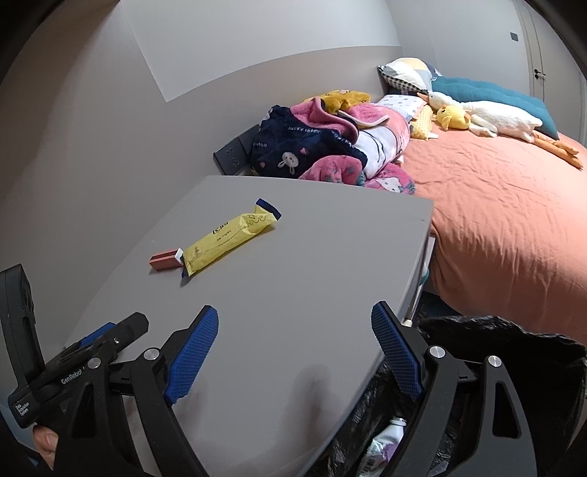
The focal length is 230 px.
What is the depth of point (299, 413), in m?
0.133
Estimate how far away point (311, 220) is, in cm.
26.9
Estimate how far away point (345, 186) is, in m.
0.297
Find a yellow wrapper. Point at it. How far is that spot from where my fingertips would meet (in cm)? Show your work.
Where the fingertips would meet: at (297, 309), depth ≈ 12.9 cm
Yellow wrapper: at (243, 227), depth ≈ 27.4 cm
Forward = object depth − fingertip depth = 27.4 − 12.9 = 14.5 cm
Right of the fingertips ≈ -6.5 cm
Down from the fingertips ≈ -6.2 cm
Straight-line distance = √(forward² + right² + down²) = √(14.5² + (-6.5)² + (-6.2)²) = 17.1 cm
